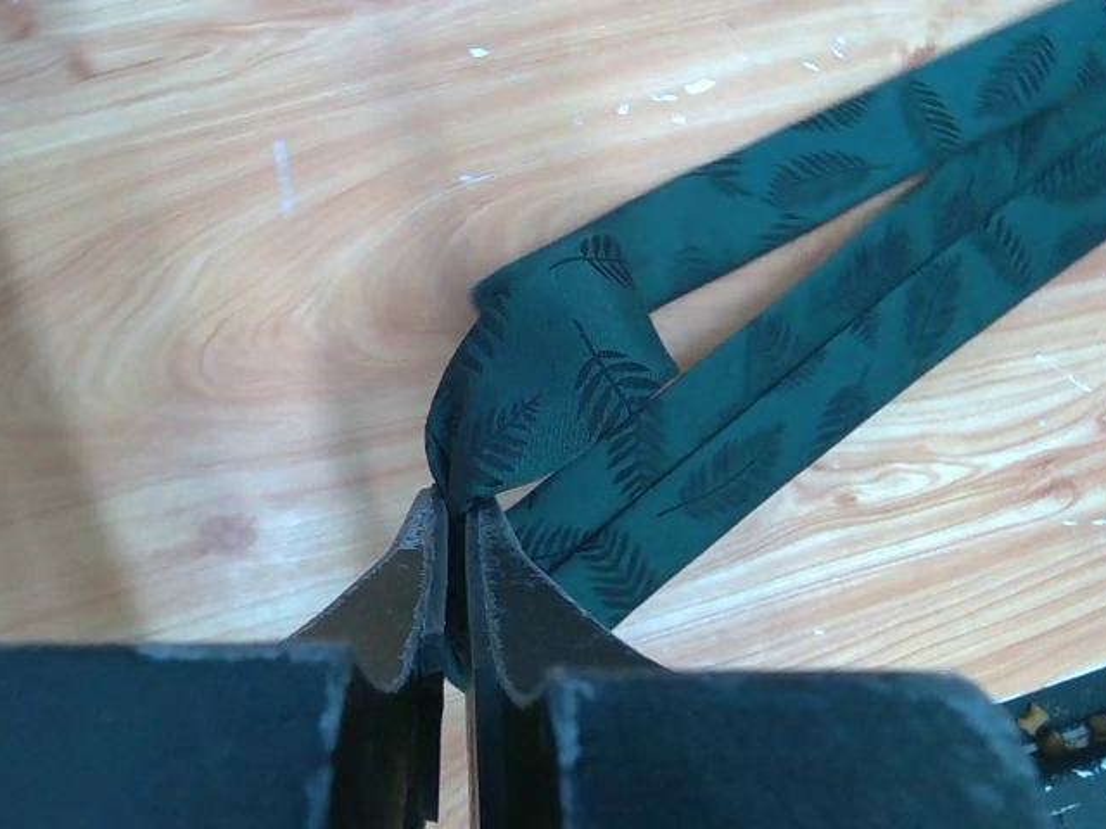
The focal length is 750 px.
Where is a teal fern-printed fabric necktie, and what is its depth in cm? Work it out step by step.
Location: (1036, 121)
Endpoints: (738, 152), (913, 379)
Span in pixels = √((913 − 738)² + (379 − 152)²) = 287 px
True span ≈ 8.9 cm
Depth = focal length × true span ÷ span in pixels = 750 × 8.9 ÷ 287 = 23.3 cm
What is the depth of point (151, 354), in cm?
21.1
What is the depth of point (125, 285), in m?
0.212
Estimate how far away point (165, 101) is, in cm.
21.6
